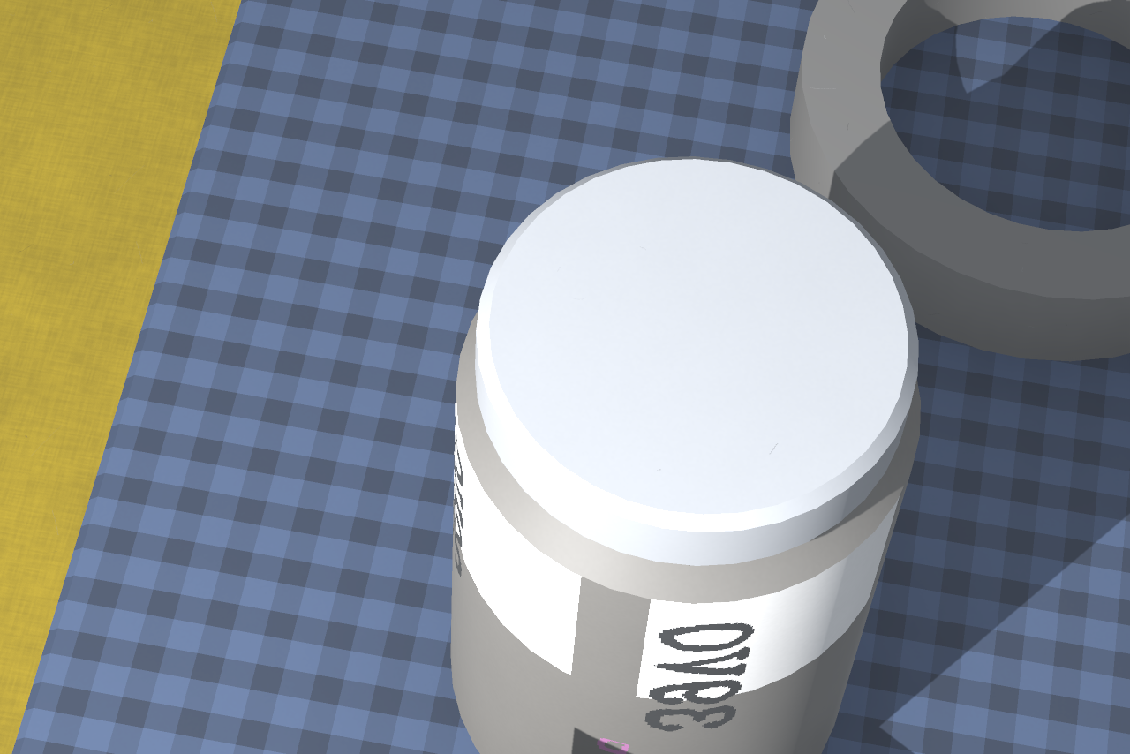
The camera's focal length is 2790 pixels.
Please estimate how far the jar at (676, 465) lies from the spot at (574, 657). Roughly is fine.
roughly 5 cm

Please determine whether the spot at (764, 455) is closer to the camera than the spot at (834, 125).
yes

Please verify whether the lens is less than 30 cm from the jar at (676, 465).
no

Which one is closer to the lens, the spot at (709, 598) or the spot at (834, 122), in this image?
the spot at (709, 598)

Work out how far the spot at (636, 373) is from the camera's viewpoint. Roughly is fine.
roughly 44 cm

how far the spot at (834, 125) from the spot at (636, 373)
Roughly is fine.
roughly 17 cm

How far is the spot at (834, 122) from the spot at (709, 598)? Roughly is fine.
roughly 18 cm

